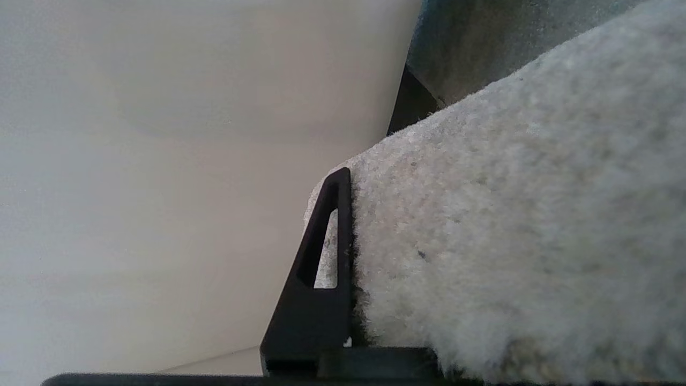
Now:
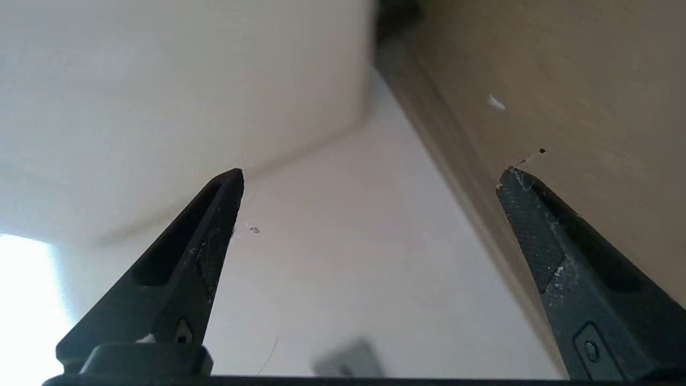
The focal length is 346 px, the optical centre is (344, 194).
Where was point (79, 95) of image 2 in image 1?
[66, 315]
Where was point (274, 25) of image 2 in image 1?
[259, 278]
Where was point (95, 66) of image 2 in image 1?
[91, 300]
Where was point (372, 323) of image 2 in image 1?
out of view
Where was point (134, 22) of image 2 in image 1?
[140, 279]
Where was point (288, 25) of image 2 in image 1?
[271, 278]
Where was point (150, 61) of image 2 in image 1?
[142, 297]
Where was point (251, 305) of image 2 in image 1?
out of view
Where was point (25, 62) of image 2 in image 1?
[33, 299]
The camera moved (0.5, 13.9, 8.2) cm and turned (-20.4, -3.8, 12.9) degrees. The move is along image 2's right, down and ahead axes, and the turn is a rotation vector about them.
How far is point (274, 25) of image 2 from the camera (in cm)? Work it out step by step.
Match in image 1: (259, 278)
Lens distortion: small
With the camera's turn undone = (259, 278) rotated by (20.4, 3.8, -12.9) degrees = (291, 167)
Parallax in y = 167 − 25 = 142 px
Pixels from centre = 167 − 194 = -27 px
Depth = (focal length × move down − pixels from centre × move ahead) / parallax = (346 × 13.9 − (-27) × 8.2) / 142 = (4809.4 − (-221.4)) / 142 = 5030.8 / 142 = 35.4 cm
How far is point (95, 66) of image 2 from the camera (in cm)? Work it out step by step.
Match in image 1: (91, 300)
Lens distortion: small
With the camera's turn undone = (91, 300) rotated by (20.4, 3.8, -12.9) degrees = (153, 218)
Parallax in y = 218 − 66 = 152 px
Pixels from centre = 218 − 194 = 24 px
Depth = (focal length × move down − pixels from centre × move ahead) / parallax = (346 × 13.9 − 24 × 8.2) / 152 = (4809.4 − 196.8) / 152 = 4612.6 / 152 = 30.3 cm
